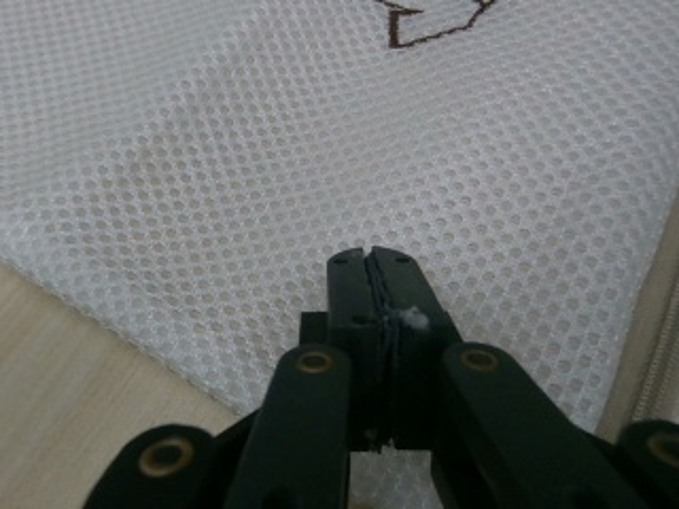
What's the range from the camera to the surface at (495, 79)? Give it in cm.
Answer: Approx. 15.3 cm.
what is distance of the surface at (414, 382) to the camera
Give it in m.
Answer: Approx. 0.077 m.
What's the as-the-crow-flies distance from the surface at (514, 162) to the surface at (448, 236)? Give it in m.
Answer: Approx. 0.040 m.
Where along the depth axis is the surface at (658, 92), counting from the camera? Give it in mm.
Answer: Approx. 142 mm.
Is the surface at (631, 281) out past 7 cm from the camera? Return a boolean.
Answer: True
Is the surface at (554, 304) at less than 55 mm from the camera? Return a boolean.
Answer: False
